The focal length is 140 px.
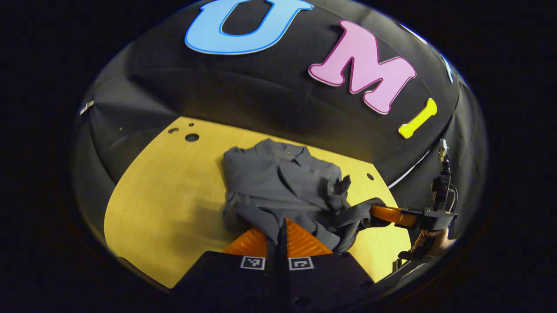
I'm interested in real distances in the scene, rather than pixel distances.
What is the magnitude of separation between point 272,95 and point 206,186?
1.154 feet

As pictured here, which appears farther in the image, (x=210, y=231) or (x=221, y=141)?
(x=221, y=141)

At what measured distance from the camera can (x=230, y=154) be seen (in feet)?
1.126

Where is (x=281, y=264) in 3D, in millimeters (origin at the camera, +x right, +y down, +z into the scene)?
(2, 75, 64)

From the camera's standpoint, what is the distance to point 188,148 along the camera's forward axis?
39.5 cm

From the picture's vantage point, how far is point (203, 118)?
474 mm

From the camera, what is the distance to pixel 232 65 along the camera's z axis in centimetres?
28.8

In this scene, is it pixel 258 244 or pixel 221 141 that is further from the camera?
pixel 221 141

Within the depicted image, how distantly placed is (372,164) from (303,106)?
617 millimetres

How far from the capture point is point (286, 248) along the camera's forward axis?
0.269 feet

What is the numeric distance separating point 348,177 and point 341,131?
23.3 centimetres

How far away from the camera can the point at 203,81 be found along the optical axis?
0.322m

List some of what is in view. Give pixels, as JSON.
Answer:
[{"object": "yellow wooden desk", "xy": [161, 195]}]

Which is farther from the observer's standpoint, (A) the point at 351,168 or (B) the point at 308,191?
(A) the point at 351,168

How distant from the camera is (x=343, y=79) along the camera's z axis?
315 mm

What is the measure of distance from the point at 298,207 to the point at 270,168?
0.136 meters

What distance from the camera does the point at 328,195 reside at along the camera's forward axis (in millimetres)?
352

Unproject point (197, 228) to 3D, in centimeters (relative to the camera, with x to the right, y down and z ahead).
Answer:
(-17.1, 16.3, 22.4)
